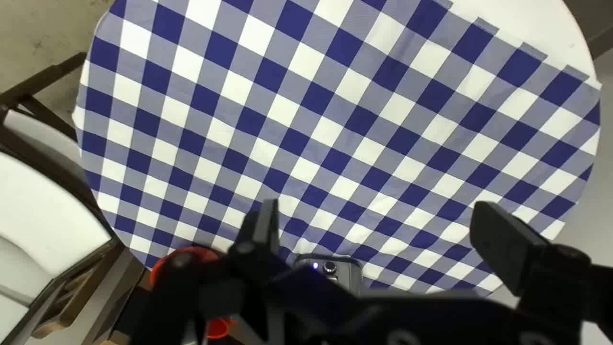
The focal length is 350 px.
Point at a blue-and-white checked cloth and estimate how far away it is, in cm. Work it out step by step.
Position in the image: (367, 109)
Edge pixels: (74, 113), (592, 161)
Apparent span = sqrt((592 - 74)^2 + (161 - 113)^2) = 520 px
Real span: about 87.4 cm
Depth = focal length * real span / apparent span = 350 * 87.4 / 520 = 58.8 cm
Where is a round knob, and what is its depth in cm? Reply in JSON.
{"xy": [328, 266], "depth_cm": 70.4}
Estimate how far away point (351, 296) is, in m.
0.089
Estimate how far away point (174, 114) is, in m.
0.588
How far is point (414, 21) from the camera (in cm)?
48.3
